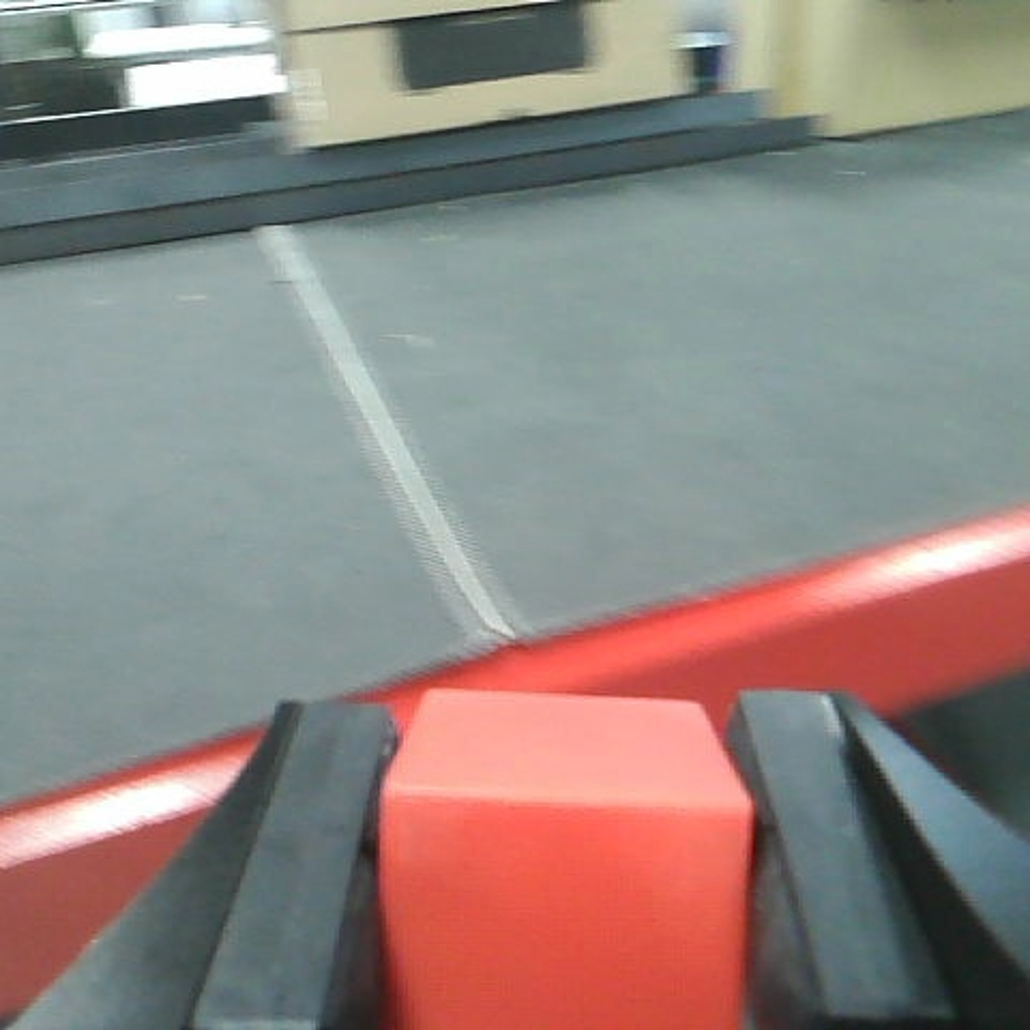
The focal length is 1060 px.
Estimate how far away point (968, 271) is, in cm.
98.3
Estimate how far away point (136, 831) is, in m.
0.463
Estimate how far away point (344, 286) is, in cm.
103.6
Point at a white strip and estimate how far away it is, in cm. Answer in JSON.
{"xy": [280, 241], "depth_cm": 116.6}
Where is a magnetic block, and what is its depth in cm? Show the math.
Position in the image: (565, 835)
Edges: (380, 860), (747, 860)
Apparent size = 747 − 380 = 367 px
Real size ≈ 3.1 cm
Depth = focal length × real size / apparent size = 1060 × 3.1 / 367 = 9.0 cm
